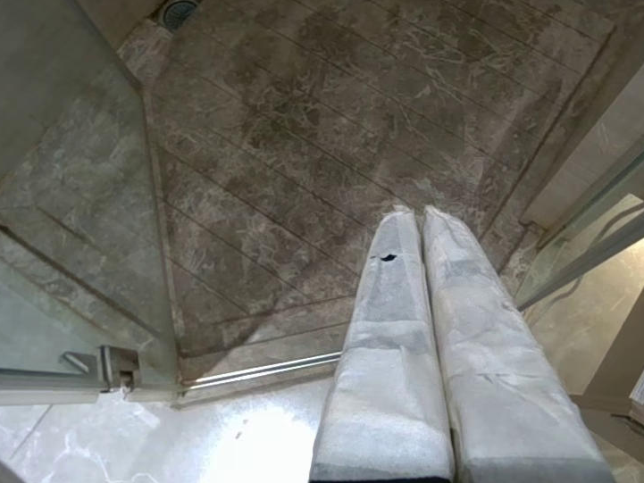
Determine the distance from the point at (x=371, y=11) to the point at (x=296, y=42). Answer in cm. Somewhere around 15.2 cm.
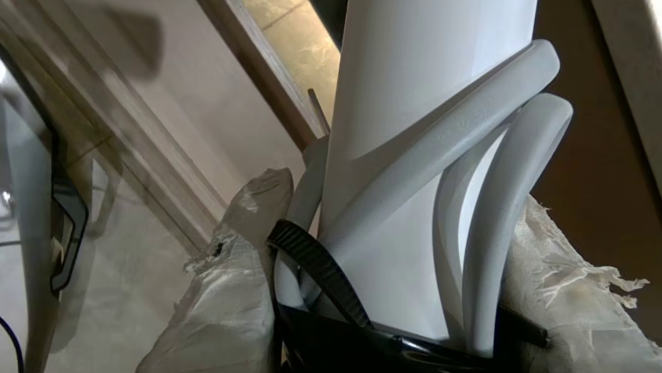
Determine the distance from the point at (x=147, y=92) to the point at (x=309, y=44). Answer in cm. Somewhere around 39.9 cm.
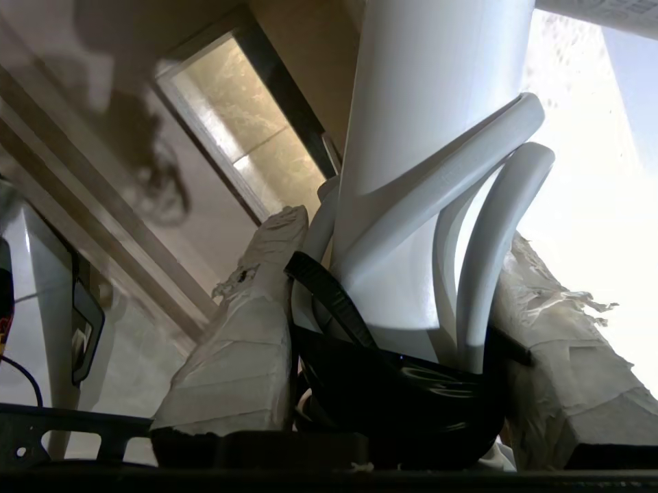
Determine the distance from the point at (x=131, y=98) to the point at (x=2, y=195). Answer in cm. Somewhere around 23.9 cm.
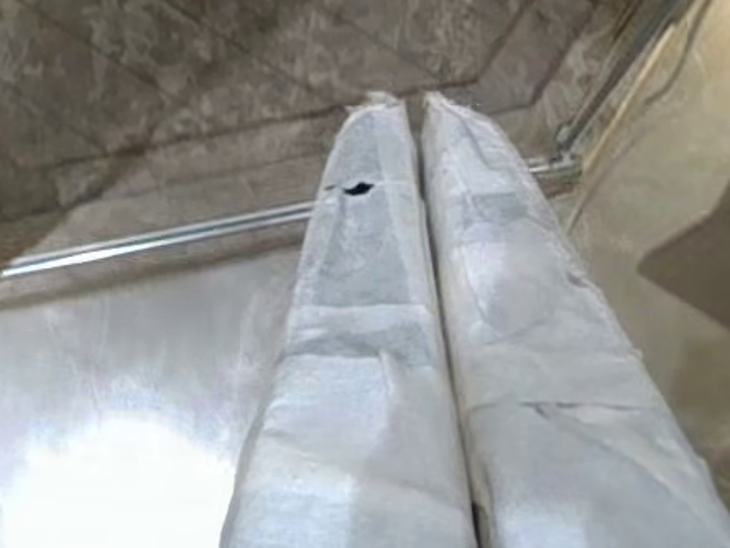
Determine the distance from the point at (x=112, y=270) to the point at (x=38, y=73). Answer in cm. Somewhere around 20.1 cm.
